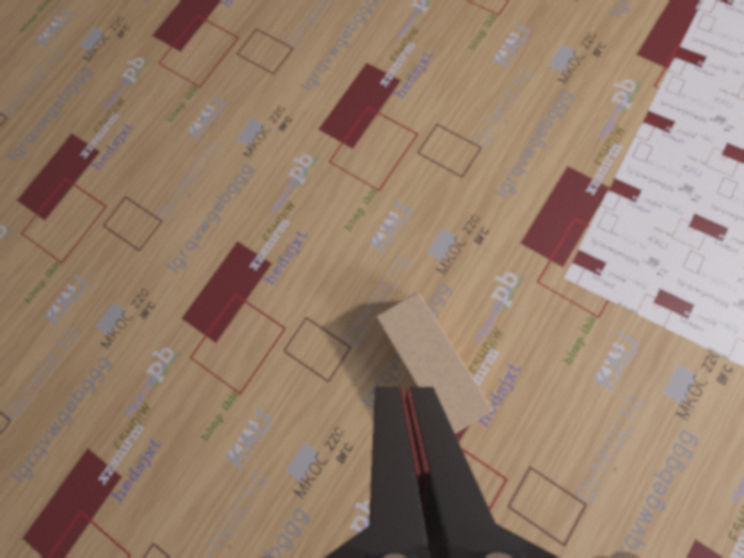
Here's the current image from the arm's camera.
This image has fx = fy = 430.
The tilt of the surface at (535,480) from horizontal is 0°.
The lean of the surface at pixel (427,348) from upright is 90°.
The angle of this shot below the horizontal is 77°.
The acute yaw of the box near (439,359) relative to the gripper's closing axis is 60°.
